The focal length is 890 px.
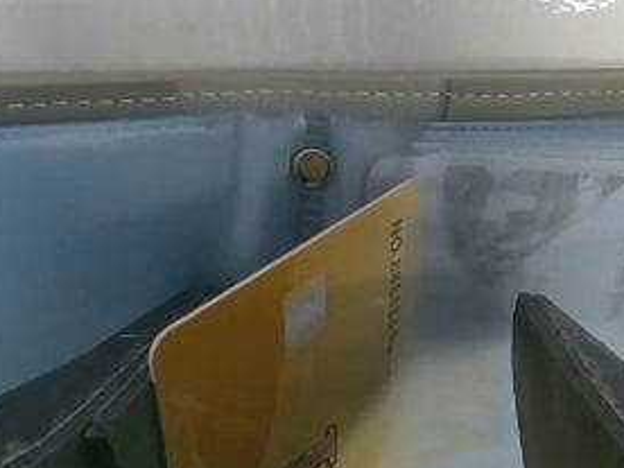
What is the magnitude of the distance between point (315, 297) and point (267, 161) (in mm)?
23

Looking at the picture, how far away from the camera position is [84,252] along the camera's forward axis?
135mm

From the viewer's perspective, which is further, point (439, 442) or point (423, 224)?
point (439, 442)

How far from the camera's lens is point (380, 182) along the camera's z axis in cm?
14.3

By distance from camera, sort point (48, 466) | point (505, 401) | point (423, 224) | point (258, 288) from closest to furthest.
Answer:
point (48, 466) < point (258, 288) < point (423, 224) < point (505, 401)

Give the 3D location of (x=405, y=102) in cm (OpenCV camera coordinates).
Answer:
(1.6, -2.2, 14.5)

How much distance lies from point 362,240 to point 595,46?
0.054 m

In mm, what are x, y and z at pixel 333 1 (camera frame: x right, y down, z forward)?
(3, -35, 134)

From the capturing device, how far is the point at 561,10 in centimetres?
14.4

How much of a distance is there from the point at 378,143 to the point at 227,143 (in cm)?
2.5

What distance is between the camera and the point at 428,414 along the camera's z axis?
0.163m

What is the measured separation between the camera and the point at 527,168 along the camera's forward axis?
0.144m

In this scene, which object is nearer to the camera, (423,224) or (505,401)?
(423,224)

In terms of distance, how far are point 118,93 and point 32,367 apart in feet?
0.147

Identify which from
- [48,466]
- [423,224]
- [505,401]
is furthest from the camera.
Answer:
[505,401]

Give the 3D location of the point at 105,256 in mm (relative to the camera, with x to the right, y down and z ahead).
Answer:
(-31, 3, 137)

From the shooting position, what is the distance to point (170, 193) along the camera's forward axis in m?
0.136

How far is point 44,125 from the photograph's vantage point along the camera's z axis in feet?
0.433

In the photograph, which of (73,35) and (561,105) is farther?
(561,105)

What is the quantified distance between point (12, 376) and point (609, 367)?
90 millimetres

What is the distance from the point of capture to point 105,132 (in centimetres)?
13.0

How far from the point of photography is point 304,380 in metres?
0.138
